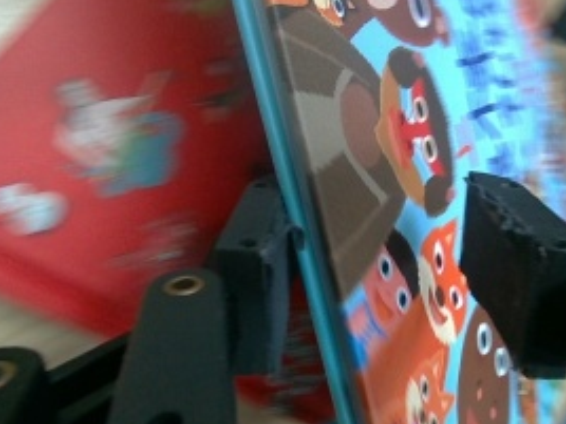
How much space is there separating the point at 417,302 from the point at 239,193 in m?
0.063

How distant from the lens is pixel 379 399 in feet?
0.329

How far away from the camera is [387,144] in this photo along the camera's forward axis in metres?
0.128

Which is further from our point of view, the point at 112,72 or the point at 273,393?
the point at 273,393

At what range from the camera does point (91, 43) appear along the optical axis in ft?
0.408

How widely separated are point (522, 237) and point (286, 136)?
50 millimetres

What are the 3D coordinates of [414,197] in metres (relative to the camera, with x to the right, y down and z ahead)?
(0.041, -0.005, 0.139)

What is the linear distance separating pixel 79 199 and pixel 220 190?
0.038m

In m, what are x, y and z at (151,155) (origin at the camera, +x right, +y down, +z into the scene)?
(-0.036, -0.016, 0.131)

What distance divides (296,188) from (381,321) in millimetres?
39

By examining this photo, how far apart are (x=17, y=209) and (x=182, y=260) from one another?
42 millimetres

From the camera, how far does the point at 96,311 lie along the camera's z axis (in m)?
0.124

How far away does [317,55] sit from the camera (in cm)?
10.1

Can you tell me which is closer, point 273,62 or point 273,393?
point 273,62

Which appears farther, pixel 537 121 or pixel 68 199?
pixel 537 121

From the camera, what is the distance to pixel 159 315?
0.069 m

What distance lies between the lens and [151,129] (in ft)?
0.431

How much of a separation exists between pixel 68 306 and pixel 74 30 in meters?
0.070

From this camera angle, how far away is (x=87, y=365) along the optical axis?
72 millimetres

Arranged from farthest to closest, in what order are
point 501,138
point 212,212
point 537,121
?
point 537,121 → point 501,138 → point 212,212

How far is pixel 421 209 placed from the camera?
0.142 meters

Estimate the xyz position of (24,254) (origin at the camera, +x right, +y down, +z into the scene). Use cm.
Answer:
(-6.0, 1.0, 11.6)

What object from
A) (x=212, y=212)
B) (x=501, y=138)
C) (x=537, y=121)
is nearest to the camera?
(x=212, y=212)
